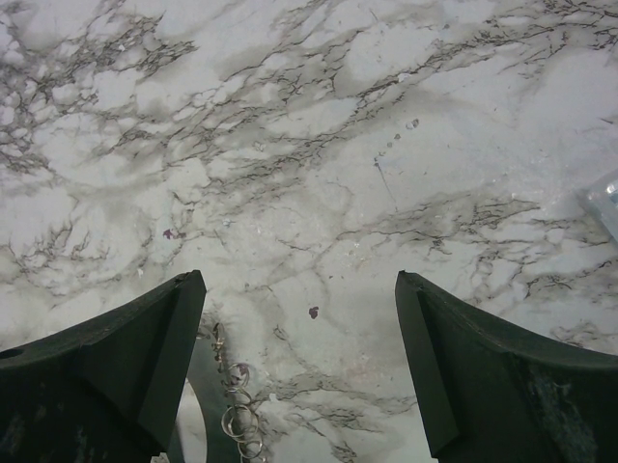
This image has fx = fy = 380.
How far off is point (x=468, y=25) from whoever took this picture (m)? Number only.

0.263

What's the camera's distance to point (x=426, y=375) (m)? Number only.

0.115

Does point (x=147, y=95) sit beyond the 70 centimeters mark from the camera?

Nope

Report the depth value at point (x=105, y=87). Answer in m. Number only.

0.375

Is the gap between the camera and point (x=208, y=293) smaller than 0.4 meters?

Yep

